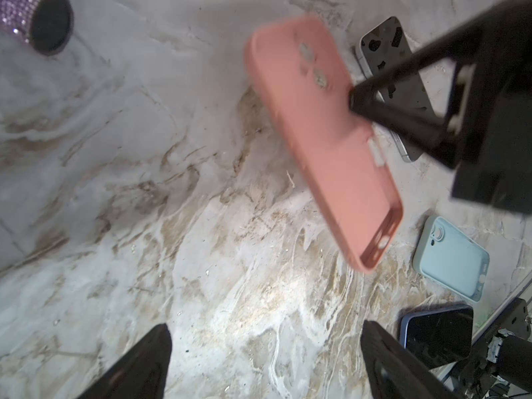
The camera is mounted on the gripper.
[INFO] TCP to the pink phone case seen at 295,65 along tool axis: 10 centimetres
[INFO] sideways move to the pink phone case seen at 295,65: Right by 2 centimetres
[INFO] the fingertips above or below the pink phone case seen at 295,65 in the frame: Below
